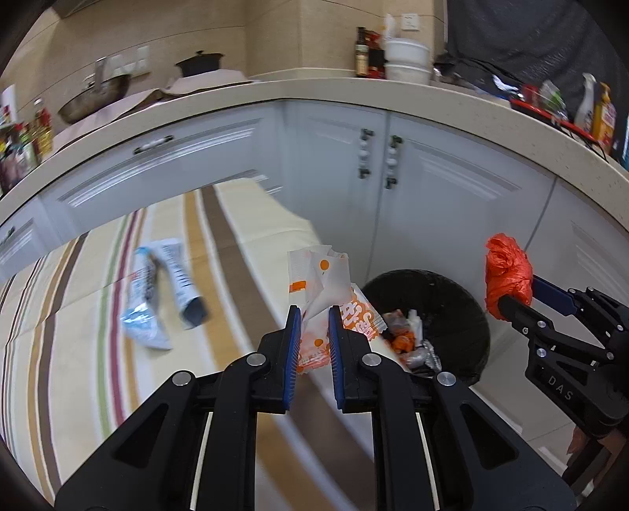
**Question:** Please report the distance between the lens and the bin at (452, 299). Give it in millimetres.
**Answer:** 436 millimetres

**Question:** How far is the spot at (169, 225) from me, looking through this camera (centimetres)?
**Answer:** 30.8 centimetres

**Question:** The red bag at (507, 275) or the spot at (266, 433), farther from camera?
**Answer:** The red bag at (507, 275)

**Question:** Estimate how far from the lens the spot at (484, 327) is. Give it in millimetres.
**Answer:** 348 millimetres

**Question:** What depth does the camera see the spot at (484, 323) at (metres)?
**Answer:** 0.352 metres

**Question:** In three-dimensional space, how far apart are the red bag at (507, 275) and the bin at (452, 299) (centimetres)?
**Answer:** 33.2 centimetres

